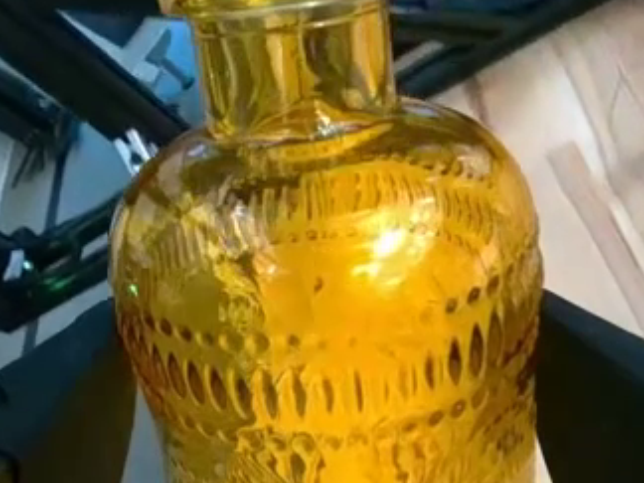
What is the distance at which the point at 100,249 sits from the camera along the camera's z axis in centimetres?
55.6

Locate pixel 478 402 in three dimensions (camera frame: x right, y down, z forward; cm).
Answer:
(2.0, 2.0, 8.5)

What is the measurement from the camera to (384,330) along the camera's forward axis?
75 millimetres

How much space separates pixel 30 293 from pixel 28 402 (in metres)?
0.57

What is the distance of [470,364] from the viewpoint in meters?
0.08

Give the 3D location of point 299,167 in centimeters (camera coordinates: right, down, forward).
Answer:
(-0.3, -0.9, 7.7)

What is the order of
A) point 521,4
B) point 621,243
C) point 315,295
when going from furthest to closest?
1. point 521,4
2. point 621,243
3. point 315,295

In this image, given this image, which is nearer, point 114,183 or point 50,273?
point 50,273

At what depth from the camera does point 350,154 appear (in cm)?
7.9

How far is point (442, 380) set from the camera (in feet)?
0.26

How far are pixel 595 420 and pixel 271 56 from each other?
6.1 cm

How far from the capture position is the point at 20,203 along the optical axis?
109.77 inches

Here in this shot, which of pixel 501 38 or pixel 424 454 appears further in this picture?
pixel 501 38

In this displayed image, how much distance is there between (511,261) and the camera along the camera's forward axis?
3.36 inches

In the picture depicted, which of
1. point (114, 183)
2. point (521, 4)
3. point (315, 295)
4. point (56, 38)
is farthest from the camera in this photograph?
point (114, 183)

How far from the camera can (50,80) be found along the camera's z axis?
377 mm

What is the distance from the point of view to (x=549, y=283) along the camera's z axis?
1.092ft

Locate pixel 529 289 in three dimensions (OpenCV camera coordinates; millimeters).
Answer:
(27, 6, 89)

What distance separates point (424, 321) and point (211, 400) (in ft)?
0.09

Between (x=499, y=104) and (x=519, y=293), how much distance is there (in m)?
0.34

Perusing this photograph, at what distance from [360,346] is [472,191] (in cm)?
2.4

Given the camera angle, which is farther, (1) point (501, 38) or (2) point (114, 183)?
(2) point (114, 183)

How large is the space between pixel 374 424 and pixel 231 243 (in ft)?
0.09
